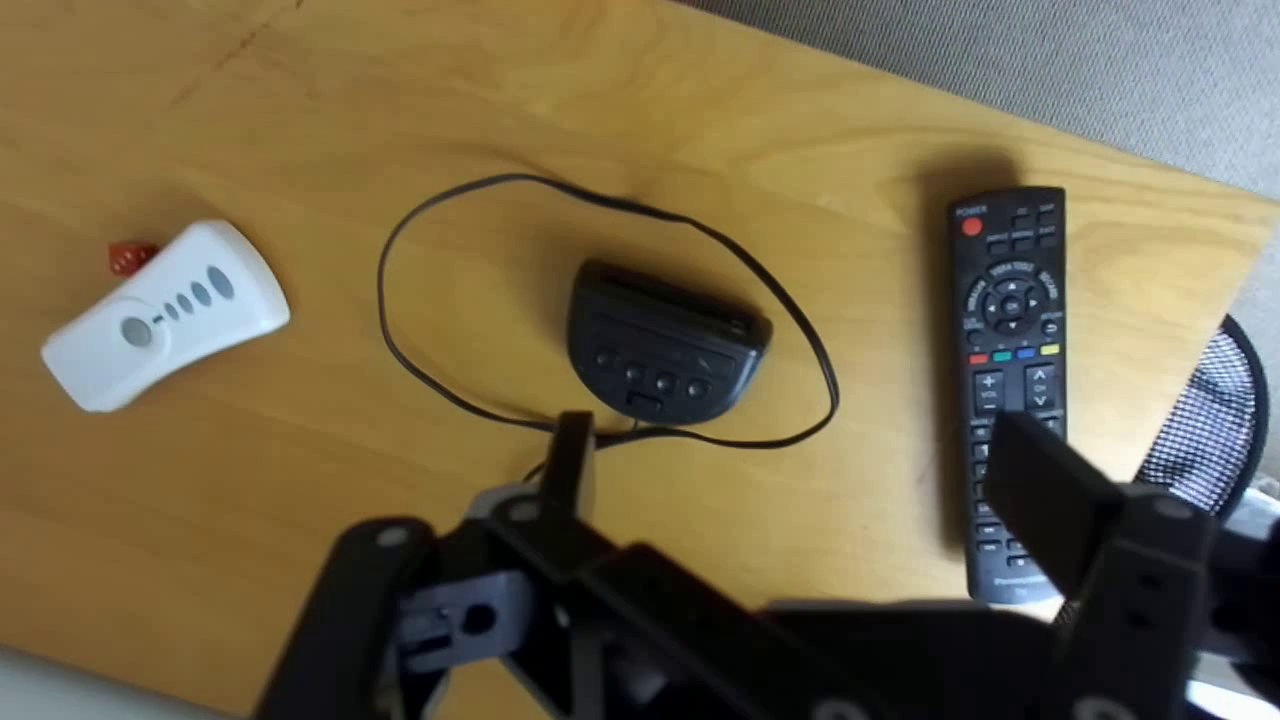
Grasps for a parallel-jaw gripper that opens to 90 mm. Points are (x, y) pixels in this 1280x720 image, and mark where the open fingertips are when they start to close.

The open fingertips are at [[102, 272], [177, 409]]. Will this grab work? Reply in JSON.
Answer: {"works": true}

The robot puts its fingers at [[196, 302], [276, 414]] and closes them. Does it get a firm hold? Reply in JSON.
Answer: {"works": false, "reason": "finger_hits_object"}

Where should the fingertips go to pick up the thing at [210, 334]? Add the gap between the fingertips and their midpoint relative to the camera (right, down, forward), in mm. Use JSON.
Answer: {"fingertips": [[134, 258], [211, 376]], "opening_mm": 71, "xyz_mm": [-251, -24, 390]}

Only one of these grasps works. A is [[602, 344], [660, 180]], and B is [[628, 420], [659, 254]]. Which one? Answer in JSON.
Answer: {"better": "B", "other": "finger_hits_object"}

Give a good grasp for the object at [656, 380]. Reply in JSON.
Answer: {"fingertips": [[643, 426], [706, 269]]}

